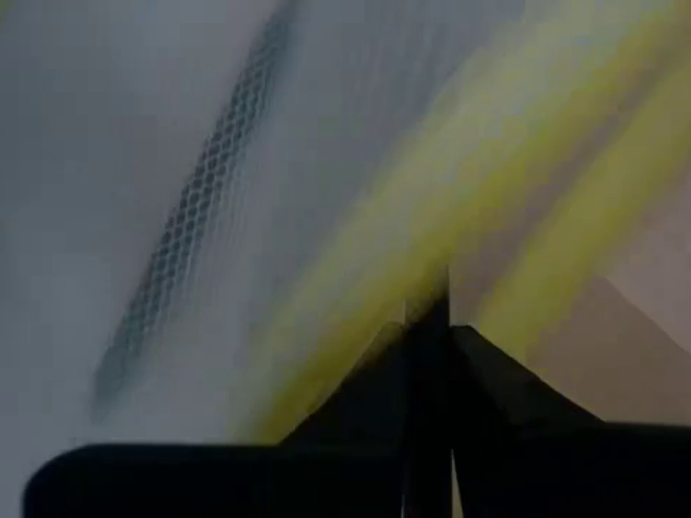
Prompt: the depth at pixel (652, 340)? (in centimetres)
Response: Around 12.3 centimetres

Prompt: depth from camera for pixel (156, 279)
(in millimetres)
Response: Around 163 millimetres

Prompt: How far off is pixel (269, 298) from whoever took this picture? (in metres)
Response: Around 0.151 metres

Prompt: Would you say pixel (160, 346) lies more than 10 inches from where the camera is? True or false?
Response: False

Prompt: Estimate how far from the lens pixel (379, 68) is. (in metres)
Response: Around 0.150 metres

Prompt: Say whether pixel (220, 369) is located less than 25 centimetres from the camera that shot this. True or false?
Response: True

